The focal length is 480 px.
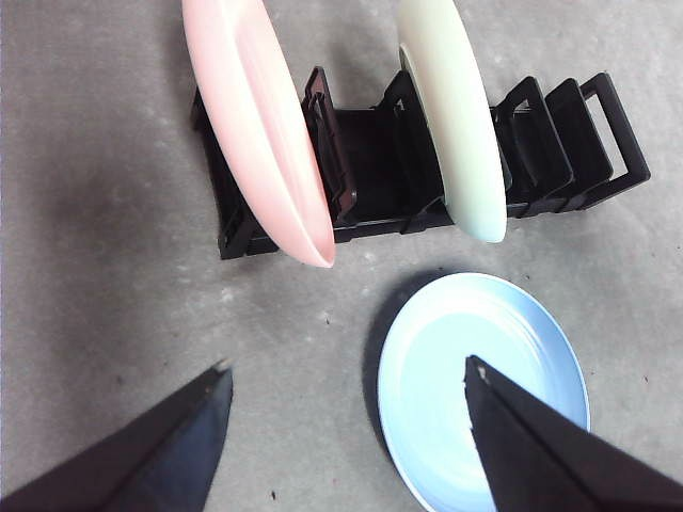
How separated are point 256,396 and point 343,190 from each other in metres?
0.154

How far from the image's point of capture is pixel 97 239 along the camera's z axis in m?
0.324

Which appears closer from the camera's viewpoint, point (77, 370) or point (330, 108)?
point (77, 370)

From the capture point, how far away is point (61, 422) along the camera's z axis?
0.285 metres

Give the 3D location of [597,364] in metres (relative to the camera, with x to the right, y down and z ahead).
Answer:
(0.238, 0.103, 0.468)

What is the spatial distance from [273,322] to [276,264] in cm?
4.6

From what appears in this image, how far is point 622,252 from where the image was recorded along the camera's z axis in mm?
534

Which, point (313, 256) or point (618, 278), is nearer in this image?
point (313, 256)

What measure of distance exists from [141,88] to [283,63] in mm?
123

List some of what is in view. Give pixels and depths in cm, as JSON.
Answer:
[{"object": "blue plate", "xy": [443, 373], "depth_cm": 39.5}, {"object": "green plate", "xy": [453, 117], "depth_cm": 28.7}, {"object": "rack", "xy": [375, 159], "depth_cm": 42.4}]

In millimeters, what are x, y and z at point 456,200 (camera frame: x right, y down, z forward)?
(72, -38, 327)

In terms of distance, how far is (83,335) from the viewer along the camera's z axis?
303 mm

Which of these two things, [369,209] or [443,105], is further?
[369,209]

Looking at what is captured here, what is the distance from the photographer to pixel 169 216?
0.348m

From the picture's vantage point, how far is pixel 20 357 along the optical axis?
0.287 meters

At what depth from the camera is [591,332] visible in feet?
1.569

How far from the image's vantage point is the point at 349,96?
45.0cm
